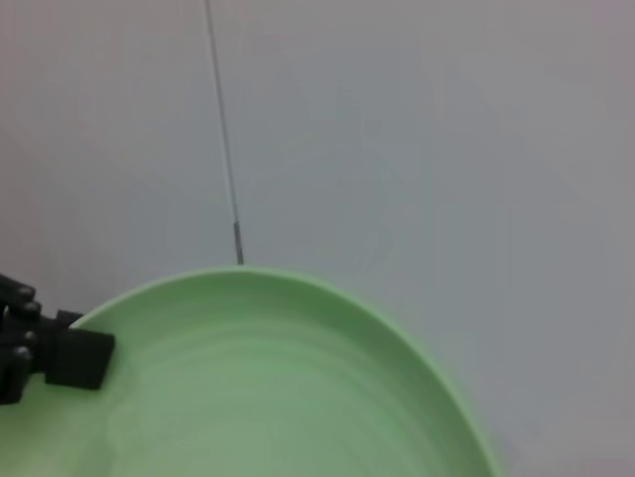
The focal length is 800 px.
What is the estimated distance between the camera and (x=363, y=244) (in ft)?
1.492

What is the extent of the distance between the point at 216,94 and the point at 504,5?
231mm

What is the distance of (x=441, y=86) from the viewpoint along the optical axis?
386 mm

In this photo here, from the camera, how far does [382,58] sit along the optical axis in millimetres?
410

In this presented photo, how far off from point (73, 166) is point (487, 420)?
0.460 meters

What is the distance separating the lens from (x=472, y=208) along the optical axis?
388 mm

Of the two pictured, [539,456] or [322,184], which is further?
[322,184]

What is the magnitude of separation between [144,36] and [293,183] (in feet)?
0.572

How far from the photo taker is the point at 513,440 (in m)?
0.402

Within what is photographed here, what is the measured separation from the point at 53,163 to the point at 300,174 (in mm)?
358

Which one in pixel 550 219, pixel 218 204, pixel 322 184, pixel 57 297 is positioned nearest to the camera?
pixel 550 219

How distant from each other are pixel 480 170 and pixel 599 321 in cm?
8.8

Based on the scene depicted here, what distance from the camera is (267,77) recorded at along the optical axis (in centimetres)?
48.4

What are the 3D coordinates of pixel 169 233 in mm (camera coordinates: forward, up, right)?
(621, 3, -113)

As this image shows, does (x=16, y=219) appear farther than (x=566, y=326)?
Yes

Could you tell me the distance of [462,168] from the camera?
1.271 ft

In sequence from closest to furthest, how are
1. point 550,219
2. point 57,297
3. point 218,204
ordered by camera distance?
point 550,219
point 218,204
point 57,297

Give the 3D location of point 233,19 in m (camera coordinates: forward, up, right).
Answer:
(0.495, 0.132, -0.051)

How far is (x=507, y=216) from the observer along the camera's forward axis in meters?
0.373

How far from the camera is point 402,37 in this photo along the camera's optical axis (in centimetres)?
39.6

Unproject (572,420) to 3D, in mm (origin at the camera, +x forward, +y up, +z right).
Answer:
(372, -86, 120)

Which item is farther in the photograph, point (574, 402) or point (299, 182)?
point (299, 182)

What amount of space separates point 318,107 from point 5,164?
19.87 inches
